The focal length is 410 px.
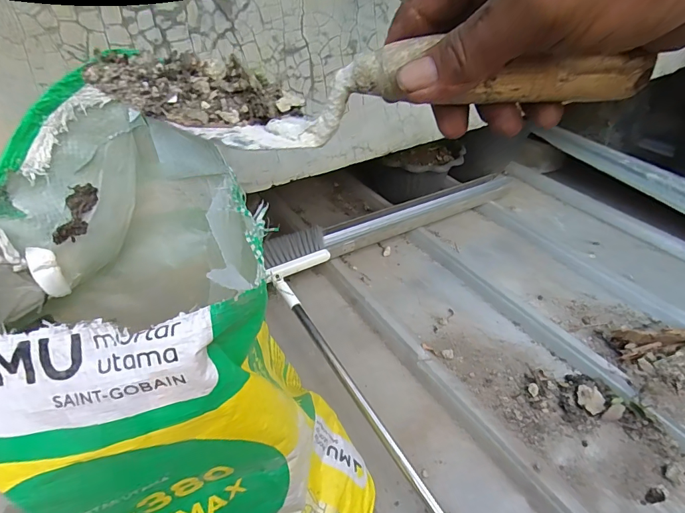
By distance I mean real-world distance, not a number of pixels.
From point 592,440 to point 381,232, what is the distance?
0.58m

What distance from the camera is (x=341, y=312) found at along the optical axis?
0.88 m

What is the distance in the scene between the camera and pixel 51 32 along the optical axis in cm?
39.9

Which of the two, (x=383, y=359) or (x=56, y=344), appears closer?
(x=56, y=344)

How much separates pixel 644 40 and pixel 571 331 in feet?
2.74

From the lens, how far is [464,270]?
3.291 ft

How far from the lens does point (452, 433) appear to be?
0.69m

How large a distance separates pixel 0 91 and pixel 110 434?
1.210ft

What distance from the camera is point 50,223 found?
33.3 cm

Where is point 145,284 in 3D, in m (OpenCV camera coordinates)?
(-0.235, 0.034, 0.489)

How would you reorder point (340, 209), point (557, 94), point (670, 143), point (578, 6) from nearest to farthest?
point (578, 6) < point (557, 94) < point (340, 209) < point (670, 143)

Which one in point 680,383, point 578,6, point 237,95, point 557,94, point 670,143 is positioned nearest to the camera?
point 578,6

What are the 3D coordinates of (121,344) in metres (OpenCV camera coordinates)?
(-0.130, 0.052, 0.240)

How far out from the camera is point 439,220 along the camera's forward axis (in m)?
1.12

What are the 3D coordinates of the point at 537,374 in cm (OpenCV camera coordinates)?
(36.6, 22.1, 76.9)

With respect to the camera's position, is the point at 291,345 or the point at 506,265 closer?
the point at 291,345

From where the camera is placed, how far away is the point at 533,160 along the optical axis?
1.32 metres

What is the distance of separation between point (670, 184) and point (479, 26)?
1207mm

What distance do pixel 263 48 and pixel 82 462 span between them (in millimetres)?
468

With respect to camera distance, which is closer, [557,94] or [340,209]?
[557,94]

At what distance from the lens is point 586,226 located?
3.732 ft

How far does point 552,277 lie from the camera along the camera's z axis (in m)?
0.98

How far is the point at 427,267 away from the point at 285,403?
2.334 ft
